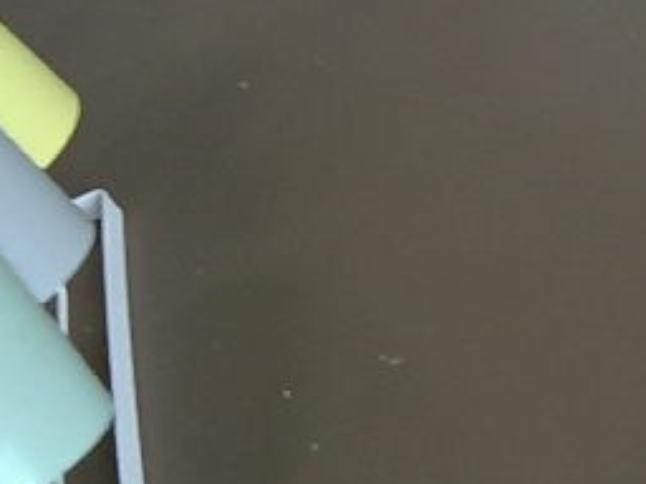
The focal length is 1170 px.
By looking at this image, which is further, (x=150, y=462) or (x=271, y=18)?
(x=271, y=18)

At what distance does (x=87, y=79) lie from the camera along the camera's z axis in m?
0.635

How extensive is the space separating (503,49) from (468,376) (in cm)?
17.3

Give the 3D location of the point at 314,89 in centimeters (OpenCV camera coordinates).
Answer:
(-0.4, -7.1, 54.8)

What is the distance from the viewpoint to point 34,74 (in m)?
0.451

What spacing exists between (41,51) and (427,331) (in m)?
0.341

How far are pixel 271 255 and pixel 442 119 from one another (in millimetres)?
93

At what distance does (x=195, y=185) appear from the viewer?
1.761 feet

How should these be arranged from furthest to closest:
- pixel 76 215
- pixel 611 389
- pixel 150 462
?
pixel 150 462, pixel 76 215, pixel 611 389

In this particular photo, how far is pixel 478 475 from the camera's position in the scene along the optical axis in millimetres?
376

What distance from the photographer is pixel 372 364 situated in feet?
1.396

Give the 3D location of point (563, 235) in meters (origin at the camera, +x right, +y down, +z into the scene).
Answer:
(0.089, -0.002, 0.426)

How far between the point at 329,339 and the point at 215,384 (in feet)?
0.154

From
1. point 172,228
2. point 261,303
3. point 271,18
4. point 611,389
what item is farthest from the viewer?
point 271,18

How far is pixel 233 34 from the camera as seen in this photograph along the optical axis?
0.605 meters

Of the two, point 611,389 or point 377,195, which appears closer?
point 611,389

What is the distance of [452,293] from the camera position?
0.431 metres

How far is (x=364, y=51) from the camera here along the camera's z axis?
0.550m

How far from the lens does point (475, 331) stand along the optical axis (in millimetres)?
415

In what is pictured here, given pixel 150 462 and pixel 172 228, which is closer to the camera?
pixel 150 462

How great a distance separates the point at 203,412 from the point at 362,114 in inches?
6.10

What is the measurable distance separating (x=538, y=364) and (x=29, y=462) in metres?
0.166

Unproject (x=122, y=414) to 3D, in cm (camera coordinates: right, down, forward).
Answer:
(-7.5, 6.6, 45.8)
